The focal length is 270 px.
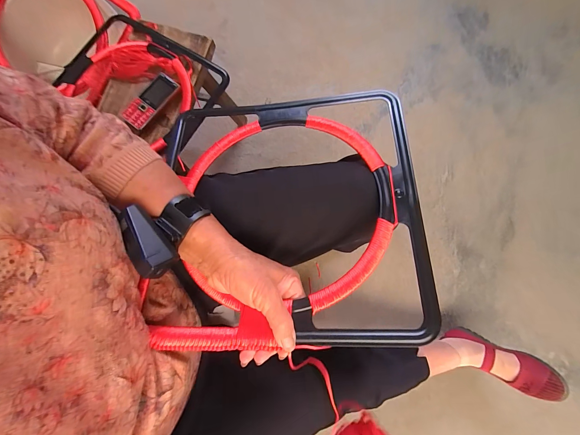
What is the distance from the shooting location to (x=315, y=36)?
1025mm

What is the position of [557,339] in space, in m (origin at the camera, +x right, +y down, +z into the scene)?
(0.790, 0.360, 0.787)

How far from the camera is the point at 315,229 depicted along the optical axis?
33.7 cm

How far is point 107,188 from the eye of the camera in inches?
11.03

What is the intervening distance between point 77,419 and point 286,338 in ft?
0.53

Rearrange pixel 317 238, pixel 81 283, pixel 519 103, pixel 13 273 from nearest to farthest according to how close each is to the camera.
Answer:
pixel 13 273
pixel 81 283
pixel 317 238
pixel 519 103

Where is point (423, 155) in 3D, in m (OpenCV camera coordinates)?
(0.458, -0.212, 0.919)

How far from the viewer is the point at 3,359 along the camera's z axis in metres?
0.16

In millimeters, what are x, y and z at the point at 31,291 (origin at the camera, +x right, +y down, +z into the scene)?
(-166, 47, 177)

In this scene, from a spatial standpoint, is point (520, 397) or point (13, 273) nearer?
point (13, 273)

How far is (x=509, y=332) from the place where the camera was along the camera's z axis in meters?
0.79

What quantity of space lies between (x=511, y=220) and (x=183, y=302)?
3.199 feet

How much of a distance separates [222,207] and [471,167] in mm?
874

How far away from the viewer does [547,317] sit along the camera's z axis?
795 millimetres

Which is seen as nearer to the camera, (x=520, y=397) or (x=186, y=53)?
(x=186, y=53)

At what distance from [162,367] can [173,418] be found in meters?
0.07

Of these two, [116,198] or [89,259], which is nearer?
[89,259]

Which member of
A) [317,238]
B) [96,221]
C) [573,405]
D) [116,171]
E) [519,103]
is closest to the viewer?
[96,221]

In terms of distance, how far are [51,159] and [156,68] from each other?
0.48 m

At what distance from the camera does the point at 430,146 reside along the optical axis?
0.92 metres

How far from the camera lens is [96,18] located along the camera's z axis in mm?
663

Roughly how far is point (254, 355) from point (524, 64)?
50.56 inches

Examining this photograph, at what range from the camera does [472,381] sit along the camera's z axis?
784 mm
